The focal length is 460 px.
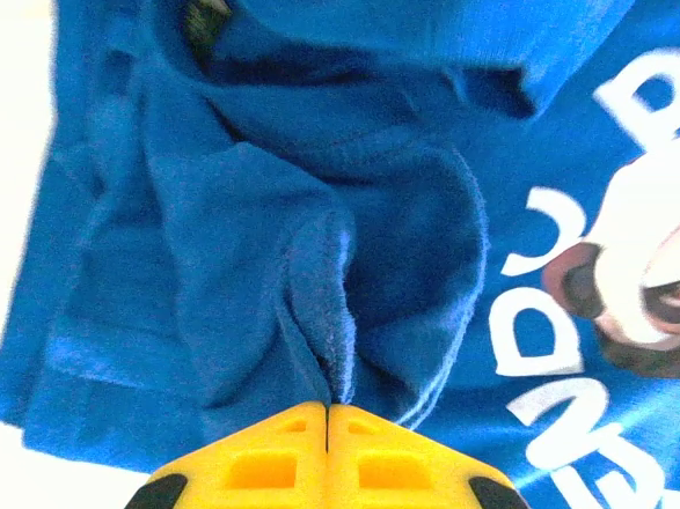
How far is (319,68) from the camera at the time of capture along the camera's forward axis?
13.4 centimetres

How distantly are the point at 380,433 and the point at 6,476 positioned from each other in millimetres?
154

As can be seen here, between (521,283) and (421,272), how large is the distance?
0.033 m

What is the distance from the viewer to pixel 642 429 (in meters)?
0.134

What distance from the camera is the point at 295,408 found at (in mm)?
86

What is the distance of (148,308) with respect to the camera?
14.7 centimetres

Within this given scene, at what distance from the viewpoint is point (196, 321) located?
0.443 ft

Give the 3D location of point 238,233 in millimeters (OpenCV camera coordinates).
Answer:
(-29, -6, 130)

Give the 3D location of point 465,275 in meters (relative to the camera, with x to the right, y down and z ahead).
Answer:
(0.035, 0.006, 0.127)

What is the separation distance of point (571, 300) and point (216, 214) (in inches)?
4.31

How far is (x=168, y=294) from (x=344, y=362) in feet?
0.233

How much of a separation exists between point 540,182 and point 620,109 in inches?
1.25

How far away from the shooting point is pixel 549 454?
0.435 feet

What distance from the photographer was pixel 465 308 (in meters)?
0.127

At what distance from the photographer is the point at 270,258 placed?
0.128m

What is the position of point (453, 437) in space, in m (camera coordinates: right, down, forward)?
(0.033, 0.054, 0.134)

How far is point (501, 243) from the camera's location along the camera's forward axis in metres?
0.138

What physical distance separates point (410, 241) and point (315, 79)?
2.18 inches
